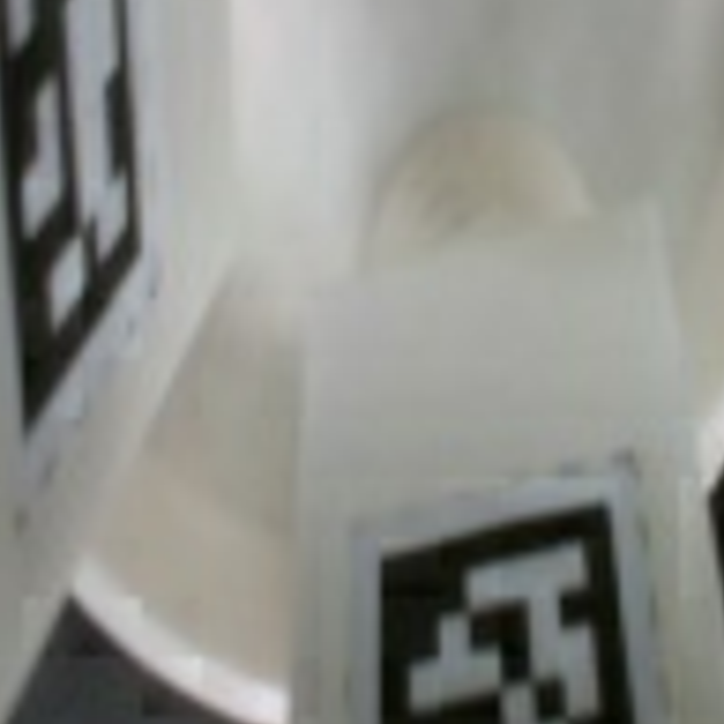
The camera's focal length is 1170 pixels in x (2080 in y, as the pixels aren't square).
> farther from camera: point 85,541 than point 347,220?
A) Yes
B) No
B)
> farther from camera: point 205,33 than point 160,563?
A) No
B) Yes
A)
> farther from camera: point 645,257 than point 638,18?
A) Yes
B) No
B)
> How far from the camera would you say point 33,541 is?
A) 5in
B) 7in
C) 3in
C)
